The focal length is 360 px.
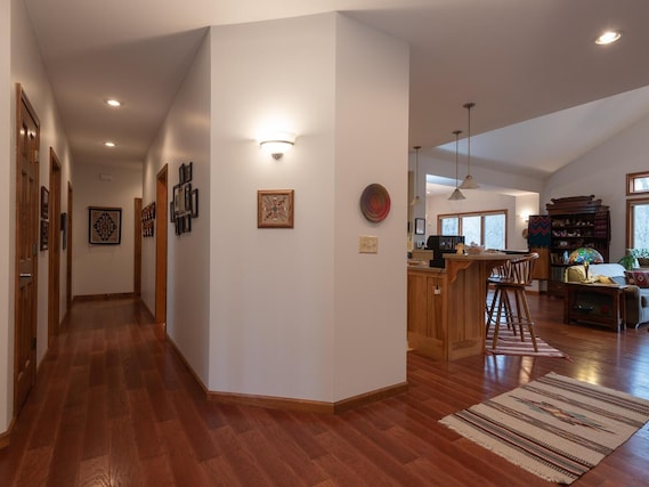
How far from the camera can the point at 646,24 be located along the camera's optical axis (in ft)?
7.97

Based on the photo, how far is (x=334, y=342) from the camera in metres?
2.41

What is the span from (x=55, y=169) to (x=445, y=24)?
4204 mm

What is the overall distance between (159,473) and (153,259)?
12.9 feet

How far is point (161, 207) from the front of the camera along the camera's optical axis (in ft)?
16.0

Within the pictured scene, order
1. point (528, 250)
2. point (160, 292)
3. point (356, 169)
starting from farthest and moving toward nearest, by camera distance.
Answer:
point (528, 250) → point (160, 292) → point (356, 169)

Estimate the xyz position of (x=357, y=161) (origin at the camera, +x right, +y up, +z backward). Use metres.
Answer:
(0.23, 0.57, -2.49)

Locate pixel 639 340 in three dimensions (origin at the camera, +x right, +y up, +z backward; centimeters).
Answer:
(377, -116, -416)

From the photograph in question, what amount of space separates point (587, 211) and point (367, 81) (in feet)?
24.3

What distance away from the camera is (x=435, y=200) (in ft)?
38.8

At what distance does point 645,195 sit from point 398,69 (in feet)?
24.4

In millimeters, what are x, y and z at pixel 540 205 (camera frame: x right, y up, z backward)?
(5445, 950, -8886)

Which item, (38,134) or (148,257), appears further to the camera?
(148,257)

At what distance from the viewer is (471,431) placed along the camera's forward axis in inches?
83.2

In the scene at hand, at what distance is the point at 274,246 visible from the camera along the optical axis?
2.51m

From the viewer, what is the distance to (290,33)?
2.47 metres

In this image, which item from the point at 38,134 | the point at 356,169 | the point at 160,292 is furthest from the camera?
the point at 160,292

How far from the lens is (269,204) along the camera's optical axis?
2.50 m

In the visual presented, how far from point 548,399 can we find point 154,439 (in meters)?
2.61

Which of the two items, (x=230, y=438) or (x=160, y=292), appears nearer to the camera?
(x=230, y=438)

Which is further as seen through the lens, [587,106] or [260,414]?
[587,106]

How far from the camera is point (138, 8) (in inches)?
96.3

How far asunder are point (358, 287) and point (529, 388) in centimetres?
160
